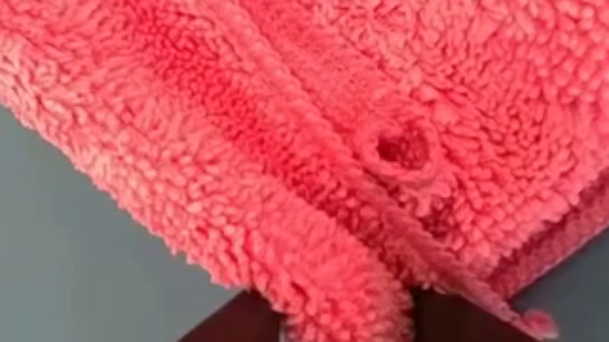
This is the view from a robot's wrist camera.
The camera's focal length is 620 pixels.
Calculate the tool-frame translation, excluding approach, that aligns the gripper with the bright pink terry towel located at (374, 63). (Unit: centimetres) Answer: 0.4 to the right; 4.1 up
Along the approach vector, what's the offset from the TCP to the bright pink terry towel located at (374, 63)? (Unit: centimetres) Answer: 0.8
